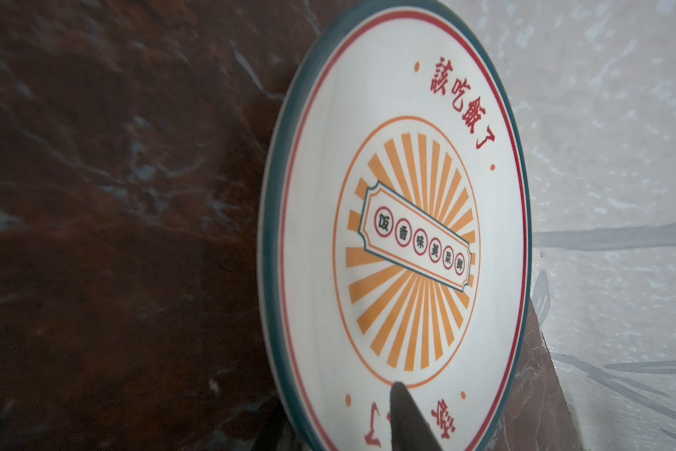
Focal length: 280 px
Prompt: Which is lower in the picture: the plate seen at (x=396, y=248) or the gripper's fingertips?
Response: the gripper's fingertips

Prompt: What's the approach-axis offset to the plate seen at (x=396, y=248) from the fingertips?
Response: 4.6 centimeters

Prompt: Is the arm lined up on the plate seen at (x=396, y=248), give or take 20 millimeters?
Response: no

